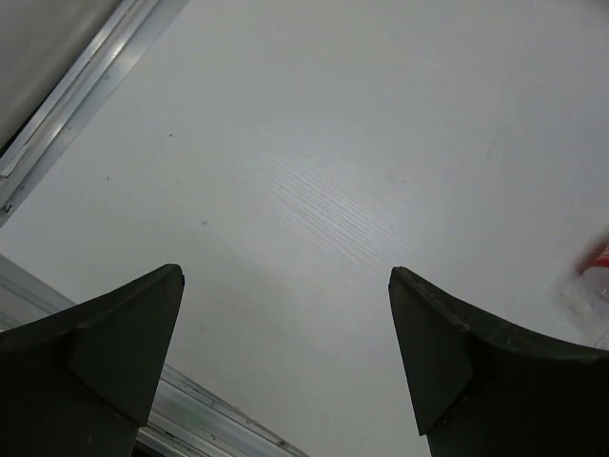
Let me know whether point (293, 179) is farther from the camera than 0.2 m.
yes
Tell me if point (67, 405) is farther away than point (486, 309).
no
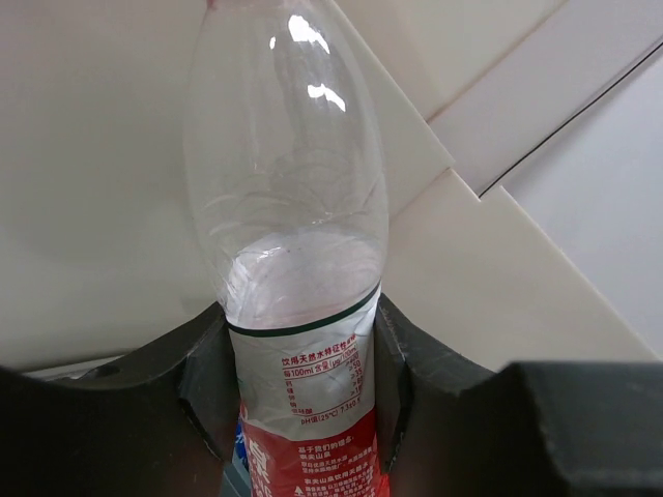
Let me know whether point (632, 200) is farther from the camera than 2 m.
no
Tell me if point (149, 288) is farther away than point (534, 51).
no
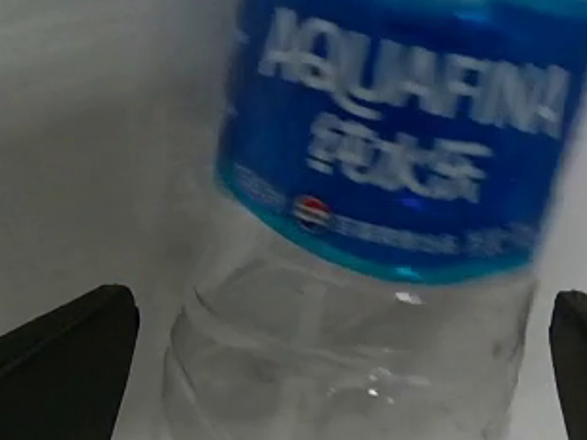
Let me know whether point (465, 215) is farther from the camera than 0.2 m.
no
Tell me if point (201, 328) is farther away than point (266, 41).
yes
